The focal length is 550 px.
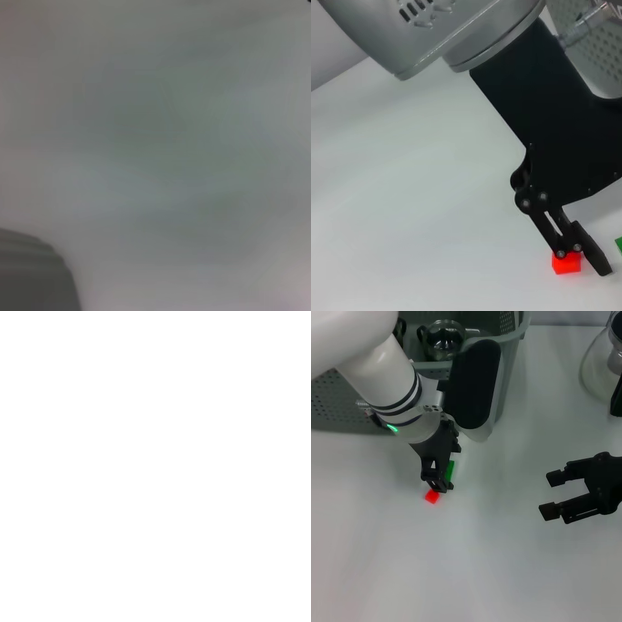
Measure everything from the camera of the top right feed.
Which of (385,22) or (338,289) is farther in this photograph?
(338,289)

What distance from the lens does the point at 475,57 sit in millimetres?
242

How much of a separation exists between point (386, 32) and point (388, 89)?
0.438 meters

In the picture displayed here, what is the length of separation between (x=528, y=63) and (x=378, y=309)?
227mm

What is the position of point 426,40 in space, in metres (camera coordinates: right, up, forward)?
(-0.016, 0.044, 0.214)

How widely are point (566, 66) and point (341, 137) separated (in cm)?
40.0

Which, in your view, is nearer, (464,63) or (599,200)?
(464,63)

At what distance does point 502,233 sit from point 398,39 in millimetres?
214

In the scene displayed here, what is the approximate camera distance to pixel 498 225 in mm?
402

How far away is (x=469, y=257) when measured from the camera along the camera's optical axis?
0.391 meters

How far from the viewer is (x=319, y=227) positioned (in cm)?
49.9

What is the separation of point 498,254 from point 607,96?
16.4cm

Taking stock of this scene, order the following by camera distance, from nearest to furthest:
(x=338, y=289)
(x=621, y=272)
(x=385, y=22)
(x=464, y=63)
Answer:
(x=385, y=22), (x=464, y=63), (x=621, y=272), (x=338, y=289)

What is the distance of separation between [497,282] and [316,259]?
0.585ft

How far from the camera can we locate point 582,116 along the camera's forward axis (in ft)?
0.871

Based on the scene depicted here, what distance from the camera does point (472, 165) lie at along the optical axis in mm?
467

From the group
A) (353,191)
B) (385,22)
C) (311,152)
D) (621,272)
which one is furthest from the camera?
(311,152)

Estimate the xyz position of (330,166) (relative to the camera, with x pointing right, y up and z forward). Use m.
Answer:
(-0.142, -0.011, 0.572)

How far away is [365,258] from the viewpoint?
43.9 centimetres

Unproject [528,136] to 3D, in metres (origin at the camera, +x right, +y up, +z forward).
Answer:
(0.030, 0.009, 0.272)

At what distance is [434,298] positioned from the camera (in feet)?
1.237

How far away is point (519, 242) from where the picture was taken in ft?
1.254

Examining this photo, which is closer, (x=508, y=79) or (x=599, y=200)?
(x=508, y=79)
